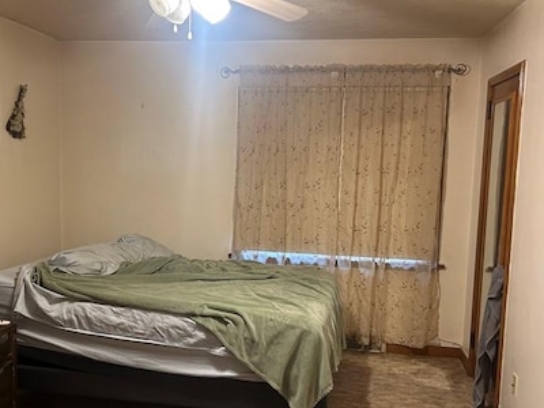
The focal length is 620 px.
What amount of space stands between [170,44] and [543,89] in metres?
2.88

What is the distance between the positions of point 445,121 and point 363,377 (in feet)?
6.38

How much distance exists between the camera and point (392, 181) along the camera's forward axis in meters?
4.72

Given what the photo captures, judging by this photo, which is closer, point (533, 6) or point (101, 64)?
point (533, 6)

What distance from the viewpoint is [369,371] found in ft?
14.4

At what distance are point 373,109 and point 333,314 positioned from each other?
178 cm

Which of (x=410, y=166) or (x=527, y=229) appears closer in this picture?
(x=527, y=229)

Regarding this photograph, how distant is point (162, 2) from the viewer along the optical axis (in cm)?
256

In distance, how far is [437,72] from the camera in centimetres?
468

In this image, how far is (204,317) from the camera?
315 centimetres

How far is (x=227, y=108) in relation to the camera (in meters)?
4.92

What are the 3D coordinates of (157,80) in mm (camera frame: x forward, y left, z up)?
(4990, 933, 995)

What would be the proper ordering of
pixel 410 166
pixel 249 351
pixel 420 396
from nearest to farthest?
pixel 249 351
pixel 420 396
pixel 410 166

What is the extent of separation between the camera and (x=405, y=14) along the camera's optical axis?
3878 millimetres

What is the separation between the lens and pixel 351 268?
4797 millimetres

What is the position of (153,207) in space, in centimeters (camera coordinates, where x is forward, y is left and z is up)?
(509, 99, -3)

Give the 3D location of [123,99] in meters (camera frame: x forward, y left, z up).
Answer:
(5.03, 1.23, 0.85)

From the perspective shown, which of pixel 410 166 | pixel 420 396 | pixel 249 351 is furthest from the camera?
pixel 410 166

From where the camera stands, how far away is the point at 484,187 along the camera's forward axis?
4353 mm

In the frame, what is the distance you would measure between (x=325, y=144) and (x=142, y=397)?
241 cm

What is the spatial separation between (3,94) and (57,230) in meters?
1.35

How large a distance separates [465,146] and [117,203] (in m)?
2.78

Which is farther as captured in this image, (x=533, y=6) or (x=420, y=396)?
(x=420, y=396)
